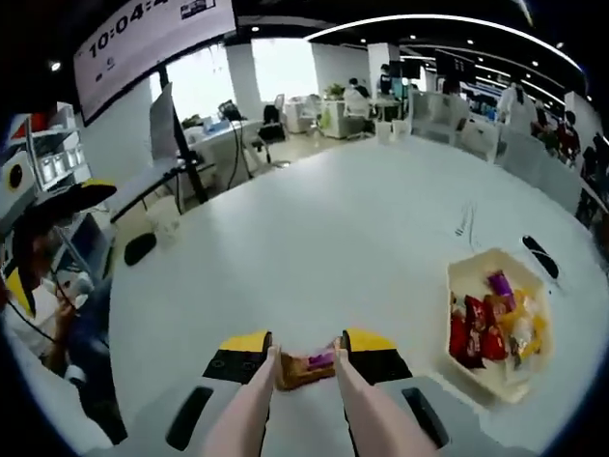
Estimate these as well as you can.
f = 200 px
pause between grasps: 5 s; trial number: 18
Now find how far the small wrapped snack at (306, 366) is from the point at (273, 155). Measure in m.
3.372
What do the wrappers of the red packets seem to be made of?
They look like they're made of thin, shiny plastic or foil.
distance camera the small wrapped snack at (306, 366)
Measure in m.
0.153
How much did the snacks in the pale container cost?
The photo doesn't show a price, so I can't tell.
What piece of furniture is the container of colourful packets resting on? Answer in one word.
Table
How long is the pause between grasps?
The pause between grasps is 5 s.
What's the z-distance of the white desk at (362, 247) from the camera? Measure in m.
0.291
